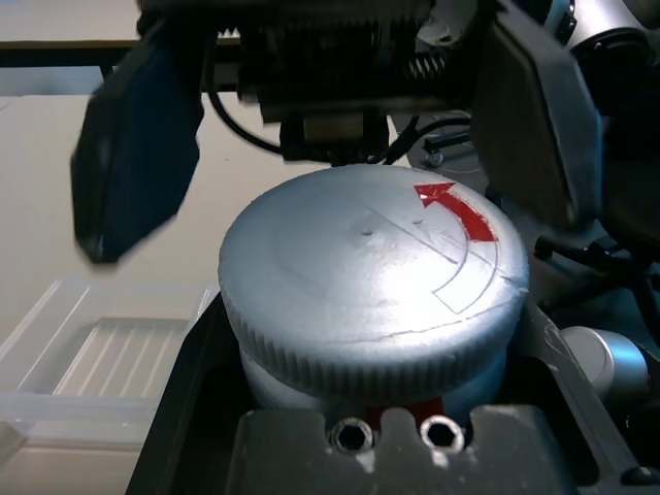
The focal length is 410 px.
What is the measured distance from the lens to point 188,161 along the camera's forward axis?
0.112 m

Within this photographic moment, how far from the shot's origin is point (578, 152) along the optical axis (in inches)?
2.96

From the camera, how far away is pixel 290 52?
0.423 ft

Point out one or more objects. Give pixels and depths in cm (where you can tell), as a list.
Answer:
- bottle (371, 279): 8.3 cm
- clear plastic box (102, 357)

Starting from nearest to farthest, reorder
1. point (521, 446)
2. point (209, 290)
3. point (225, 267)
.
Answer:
point (521, 446) → point (225, 267) → point (209, 290)

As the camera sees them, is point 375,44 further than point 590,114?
Yes

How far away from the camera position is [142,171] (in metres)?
0.089

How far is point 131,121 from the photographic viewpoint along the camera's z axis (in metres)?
0.084

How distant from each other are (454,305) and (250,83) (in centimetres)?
9.9

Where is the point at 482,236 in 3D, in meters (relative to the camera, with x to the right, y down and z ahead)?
(0.033, -0.003, 0.090)

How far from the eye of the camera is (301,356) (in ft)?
0.241

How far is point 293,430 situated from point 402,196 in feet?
0.198

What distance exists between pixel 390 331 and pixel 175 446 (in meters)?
0.043

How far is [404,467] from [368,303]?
2.9 cm

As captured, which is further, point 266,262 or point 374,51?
point 374,51

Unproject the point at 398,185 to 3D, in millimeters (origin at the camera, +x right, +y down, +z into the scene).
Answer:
(17, -17, 105)

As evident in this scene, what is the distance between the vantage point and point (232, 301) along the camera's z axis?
0.270ft

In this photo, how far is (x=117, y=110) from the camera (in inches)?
3.22
